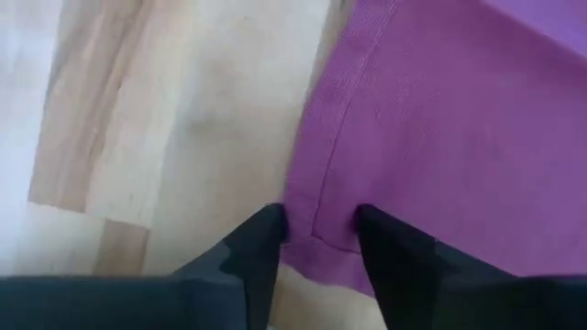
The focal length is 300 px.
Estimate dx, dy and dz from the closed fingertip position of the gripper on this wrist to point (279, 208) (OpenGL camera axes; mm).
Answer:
(-16, 6, 12)

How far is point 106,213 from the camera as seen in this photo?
0.098m

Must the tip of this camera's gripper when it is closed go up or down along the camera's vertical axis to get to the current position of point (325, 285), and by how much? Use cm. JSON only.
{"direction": "down", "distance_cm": 2.1}

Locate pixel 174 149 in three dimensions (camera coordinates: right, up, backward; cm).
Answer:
(-3.9, 0.6, -9.4)

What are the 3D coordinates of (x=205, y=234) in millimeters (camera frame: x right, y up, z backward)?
(-30, -22, -100)

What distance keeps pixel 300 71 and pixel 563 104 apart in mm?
89

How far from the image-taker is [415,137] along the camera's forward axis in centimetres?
9.8

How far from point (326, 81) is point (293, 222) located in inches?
1.85

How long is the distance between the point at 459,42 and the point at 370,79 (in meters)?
0.031

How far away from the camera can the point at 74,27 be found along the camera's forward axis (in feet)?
0.289

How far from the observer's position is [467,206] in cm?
10.1

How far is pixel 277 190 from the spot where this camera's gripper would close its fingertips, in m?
0.023

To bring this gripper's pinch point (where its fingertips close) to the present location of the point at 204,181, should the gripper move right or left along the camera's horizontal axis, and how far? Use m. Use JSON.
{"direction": "left", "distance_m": 0.040}

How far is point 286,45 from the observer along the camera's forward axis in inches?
3.63

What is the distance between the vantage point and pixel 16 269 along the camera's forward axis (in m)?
0.096

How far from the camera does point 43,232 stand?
96 millimetres

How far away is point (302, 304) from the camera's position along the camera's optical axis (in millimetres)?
101

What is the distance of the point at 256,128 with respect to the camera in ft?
0.311

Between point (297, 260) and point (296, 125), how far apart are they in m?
0.045

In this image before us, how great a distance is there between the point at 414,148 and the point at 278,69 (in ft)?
0.168

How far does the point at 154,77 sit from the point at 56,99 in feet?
0.101

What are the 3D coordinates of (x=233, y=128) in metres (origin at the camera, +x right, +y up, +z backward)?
(-0.020, 0.012, -0.094)
